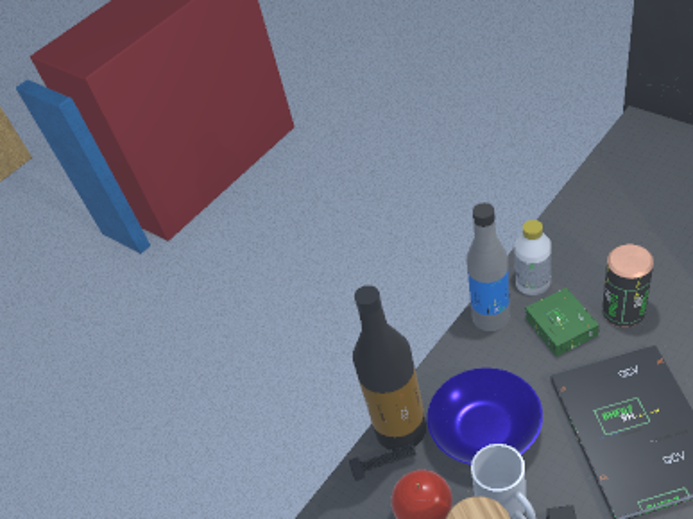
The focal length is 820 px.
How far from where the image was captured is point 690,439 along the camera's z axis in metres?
1.06

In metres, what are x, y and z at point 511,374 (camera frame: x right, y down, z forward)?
(0.240, 0.168, 1.168)

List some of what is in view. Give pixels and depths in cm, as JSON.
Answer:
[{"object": "box", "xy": [561, 321], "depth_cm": 122.7}, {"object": "bowl", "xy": [484, 414], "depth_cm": 116.7}]

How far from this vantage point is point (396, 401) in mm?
1066

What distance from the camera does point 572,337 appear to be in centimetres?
120.2

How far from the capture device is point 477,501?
0.98 m

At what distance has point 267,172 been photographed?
2.68 metres

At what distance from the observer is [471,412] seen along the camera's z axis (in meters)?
1.17

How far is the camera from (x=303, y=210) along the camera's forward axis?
2.53 meters

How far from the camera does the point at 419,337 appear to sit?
6.950 feet
